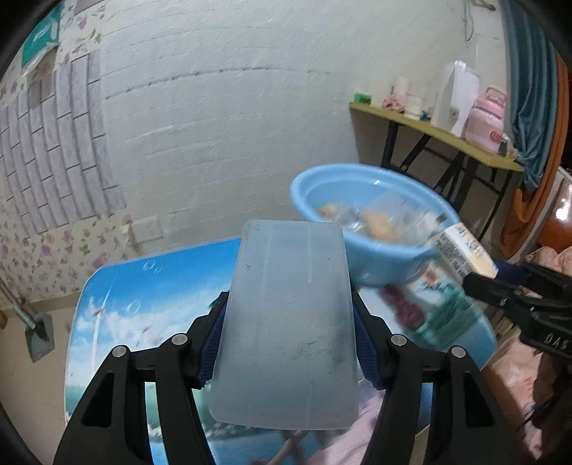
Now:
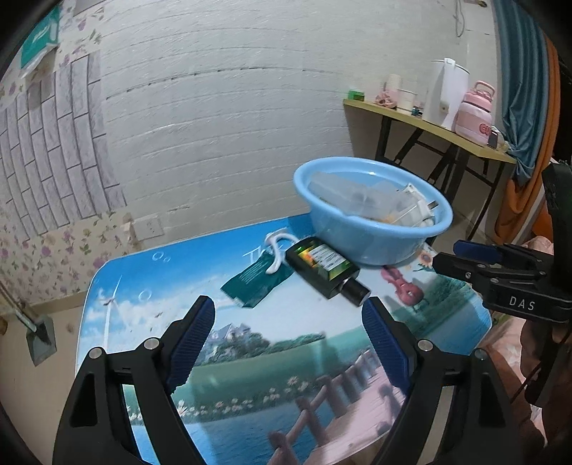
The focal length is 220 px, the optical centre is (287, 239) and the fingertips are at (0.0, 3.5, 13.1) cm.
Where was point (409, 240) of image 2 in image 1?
[414, 260]
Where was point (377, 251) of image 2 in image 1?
[378, 270]
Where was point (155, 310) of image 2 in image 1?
[143, 323]
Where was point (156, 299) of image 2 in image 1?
[144, 312]
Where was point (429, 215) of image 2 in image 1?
[437, 231]
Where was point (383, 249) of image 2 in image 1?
[384, 269]
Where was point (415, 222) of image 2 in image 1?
[421, 238]
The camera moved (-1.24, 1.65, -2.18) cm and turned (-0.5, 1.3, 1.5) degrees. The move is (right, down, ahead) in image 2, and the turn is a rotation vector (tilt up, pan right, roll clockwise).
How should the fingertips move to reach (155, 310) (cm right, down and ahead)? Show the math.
Same point in image 1: (143, 323)
Lens distortion: too large to triangulate
Depth ≈ 23.1 cm
Right of the camera ≈ -16.7 cm
Down from the camera ≈ 9.0 cm
From the fingertips = (right, down, depth) - fingertips = (-16.7, 9.0, 23.1) - (0.0, 3.5, 13.1) = (-16.7, 5.5, 10.0) cm
Between the fingers? no
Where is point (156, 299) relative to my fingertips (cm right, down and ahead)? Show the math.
Same point in image 1: (144, 312)
Lens distortion: too large to triangulate
Depth ≈ 24.5 cm
Right of the camera ≈ -17.3 cm
Down from the camera ≈ 7.9 cm
From the fingertips = (right, down, depth) - fingertips = (-17.3, 7.9, 24.5) - (0.0, 3.5, 13.1) = (-17.3, 4.4, 11.4) cm
Between the fingers? no
